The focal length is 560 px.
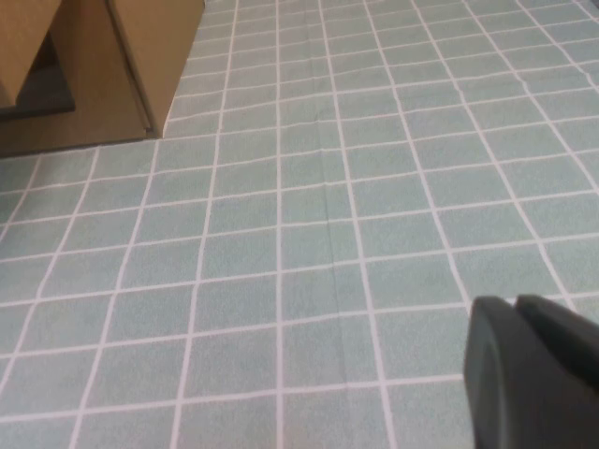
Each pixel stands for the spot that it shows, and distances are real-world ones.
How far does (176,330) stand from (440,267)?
132 millimetres

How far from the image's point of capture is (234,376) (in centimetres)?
24.6

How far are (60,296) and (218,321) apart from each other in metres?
0.09

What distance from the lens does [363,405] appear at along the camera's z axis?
0.23 m

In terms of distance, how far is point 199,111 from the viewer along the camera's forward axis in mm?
431

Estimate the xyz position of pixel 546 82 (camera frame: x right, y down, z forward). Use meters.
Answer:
(0.180, -0.105, 0.404)

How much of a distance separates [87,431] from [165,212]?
0.14m

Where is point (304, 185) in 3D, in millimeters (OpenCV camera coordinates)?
(8, -28, 346)

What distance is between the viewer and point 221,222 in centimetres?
32.8

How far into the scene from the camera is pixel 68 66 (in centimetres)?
37.0

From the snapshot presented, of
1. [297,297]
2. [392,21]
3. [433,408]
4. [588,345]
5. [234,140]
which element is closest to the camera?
[588,345]

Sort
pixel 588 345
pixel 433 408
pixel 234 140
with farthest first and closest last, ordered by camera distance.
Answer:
pixel 234 140 → pixel 433 408 → pixel 588 345

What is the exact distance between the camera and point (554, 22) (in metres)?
0.48

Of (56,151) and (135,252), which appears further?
(56,151)

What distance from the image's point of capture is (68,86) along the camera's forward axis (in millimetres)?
380

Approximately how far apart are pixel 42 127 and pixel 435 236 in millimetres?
282

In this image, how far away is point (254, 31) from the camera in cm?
53.9

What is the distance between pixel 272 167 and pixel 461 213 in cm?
12.3

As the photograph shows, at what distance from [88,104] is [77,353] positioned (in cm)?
19.3

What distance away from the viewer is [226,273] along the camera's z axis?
29.5 cm

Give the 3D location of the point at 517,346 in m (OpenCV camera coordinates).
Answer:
(0.032, 0.016, 0.080)

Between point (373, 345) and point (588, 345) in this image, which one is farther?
point (373, 345)
